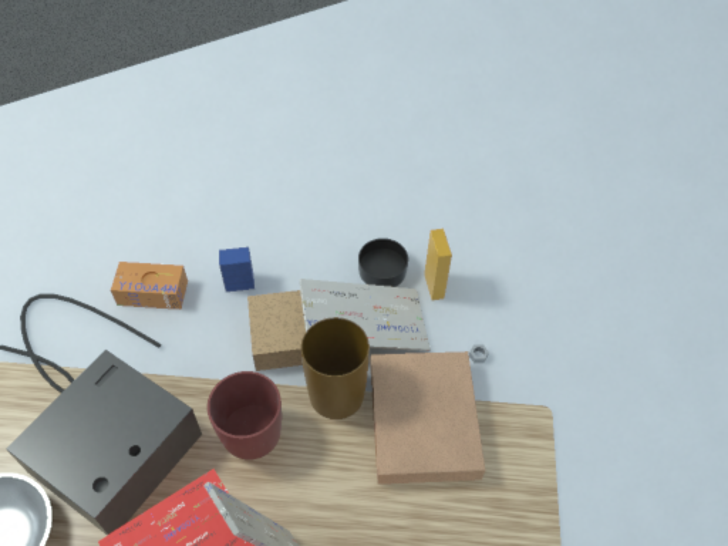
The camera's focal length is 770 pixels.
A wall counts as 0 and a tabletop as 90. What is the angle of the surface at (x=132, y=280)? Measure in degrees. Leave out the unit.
90
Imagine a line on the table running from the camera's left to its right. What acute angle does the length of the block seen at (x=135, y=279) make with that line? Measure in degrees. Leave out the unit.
4
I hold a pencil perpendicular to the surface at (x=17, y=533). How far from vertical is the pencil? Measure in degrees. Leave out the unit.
0
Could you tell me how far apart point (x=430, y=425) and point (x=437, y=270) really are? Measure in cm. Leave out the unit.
18.1
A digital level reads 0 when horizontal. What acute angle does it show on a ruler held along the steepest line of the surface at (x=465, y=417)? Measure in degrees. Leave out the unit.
0
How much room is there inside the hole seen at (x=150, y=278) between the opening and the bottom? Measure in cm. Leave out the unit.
0.4
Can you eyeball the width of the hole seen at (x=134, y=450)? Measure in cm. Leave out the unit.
1.2
